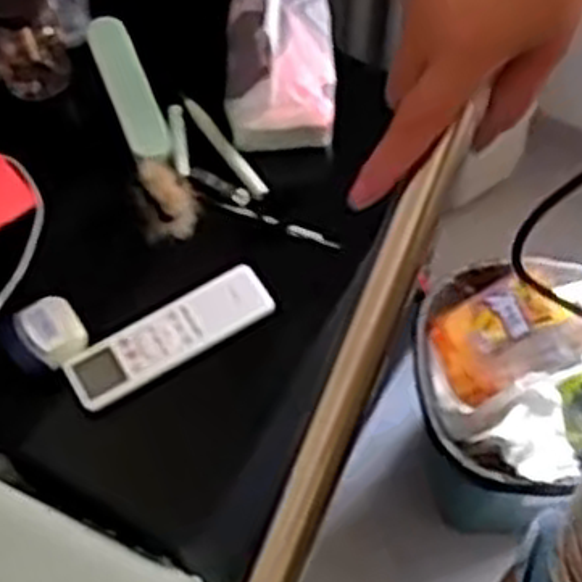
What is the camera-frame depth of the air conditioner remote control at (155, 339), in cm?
91.2
